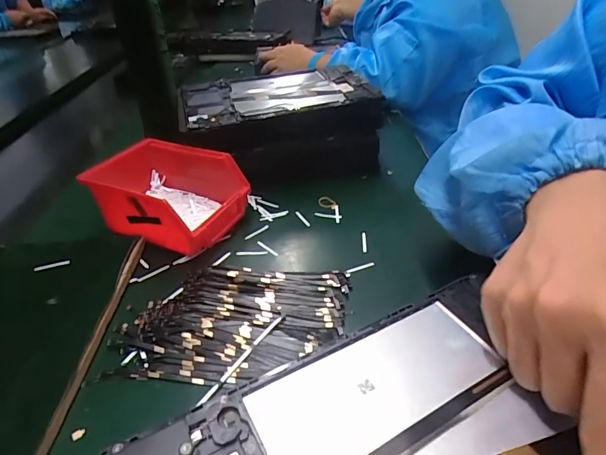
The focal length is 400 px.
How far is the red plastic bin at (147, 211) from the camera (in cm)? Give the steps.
Edge pixels: (85, 171), (240, 220)
Actual size ≈ 17.6 cm
Size in pixels = √((240 - 85)² + (220 - 171)²) = 163 px
Depth = focal length × actual size / size in pixels = 400 × 17.6 / 163 = 43.2 cm
